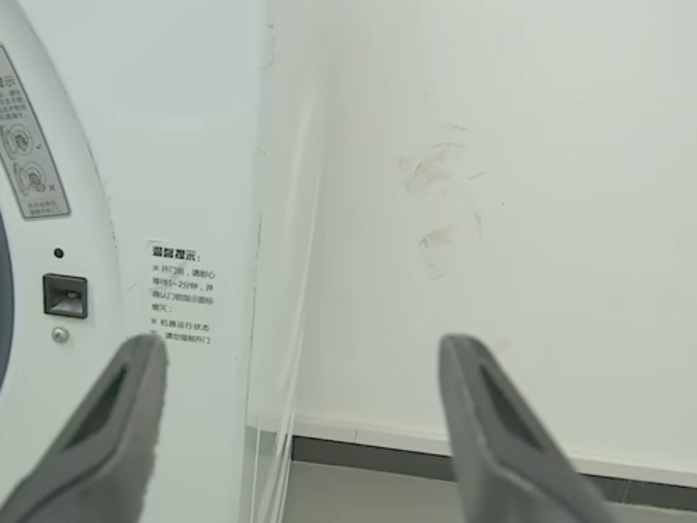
Q1. How far from the camera would you say the surface at column 557, row 17 is? Give it in cm.
A1. 85.6

Q2. checking depth order, the surface at column 318, row 512 or the surface at column 85, row 125 nearer the camera?
A2. surface at column 85, row 125

Q3. Where along the depth axis is the surface at column 440, row 494, counting from the camera? Give it in cm.
A3. 101.5

Q4. How far is the surface at column 189, row 62 from where the picture was taken? Give it in cm.
A4. 29.3

Q5. Work out how far the surface at column 391, row 21 is from the camera's viewpoint. Give it in cm.
A5. 86.8

